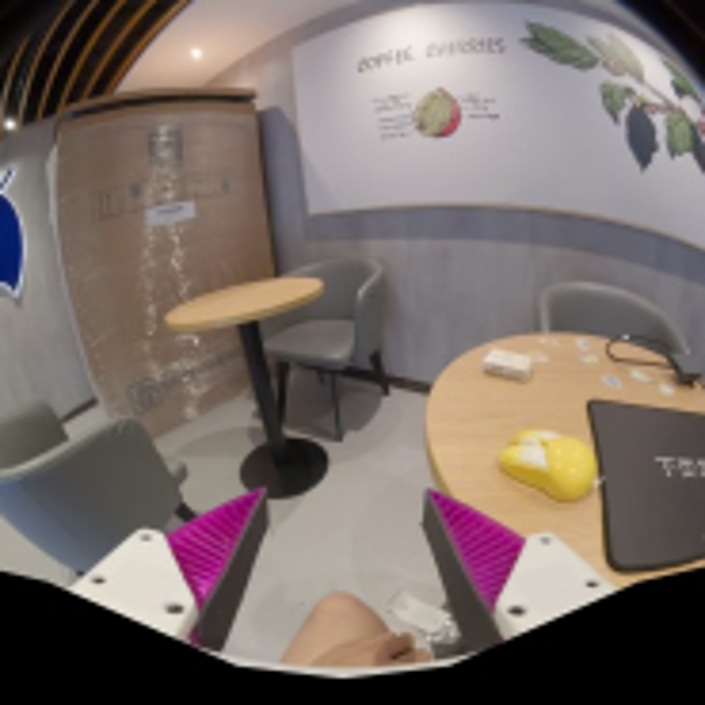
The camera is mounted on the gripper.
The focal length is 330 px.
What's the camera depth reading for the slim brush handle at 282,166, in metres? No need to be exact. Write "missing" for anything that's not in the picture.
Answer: missing
Is there a round wooden table in view?
Answer: Yes.
